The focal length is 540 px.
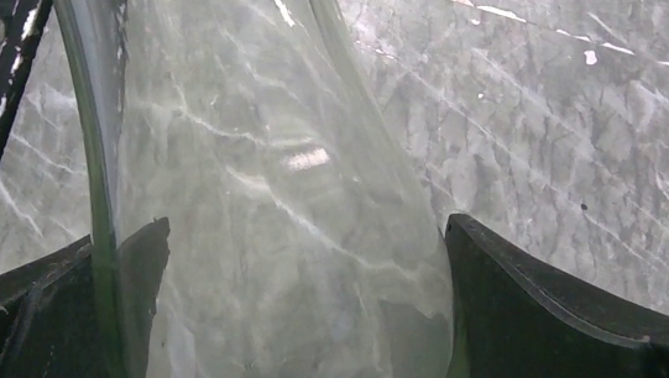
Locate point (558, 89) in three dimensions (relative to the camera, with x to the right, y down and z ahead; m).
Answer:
(0.109, -0.049, 0.263)

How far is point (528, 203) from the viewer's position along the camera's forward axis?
259 mm

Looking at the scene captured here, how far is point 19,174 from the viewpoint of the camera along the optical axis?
0.234 meters

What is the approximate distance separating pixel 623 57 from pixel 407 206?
0.439 ft

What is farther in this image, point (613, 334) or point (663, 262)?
point (663, 262)

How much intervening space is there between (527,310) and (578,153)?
193mm

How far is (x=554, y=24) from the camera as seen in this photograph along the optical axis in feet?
0.864

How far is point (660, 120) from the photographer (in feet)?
0.879

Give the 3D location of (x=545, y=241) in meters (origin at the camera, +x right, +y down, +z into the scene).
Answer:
(0.100, 0.025, 0.259)

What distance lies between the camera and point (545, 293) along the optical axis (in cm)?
9.1

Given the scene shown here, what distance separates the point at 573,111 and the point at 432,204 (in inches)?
3.32

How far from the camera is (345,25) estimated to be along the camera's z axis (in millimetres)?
252

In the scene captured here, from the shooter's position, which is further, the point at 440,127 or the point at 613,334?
the point at 440,127

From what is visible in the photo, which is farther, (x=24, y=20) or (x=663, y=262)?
(x=663, y=262)

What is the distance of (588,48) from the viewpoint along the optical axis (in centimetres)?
26.5

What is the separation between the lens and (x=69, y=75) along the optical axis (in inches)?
9.35

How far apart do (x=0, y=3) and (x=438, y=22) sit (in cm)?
20.4
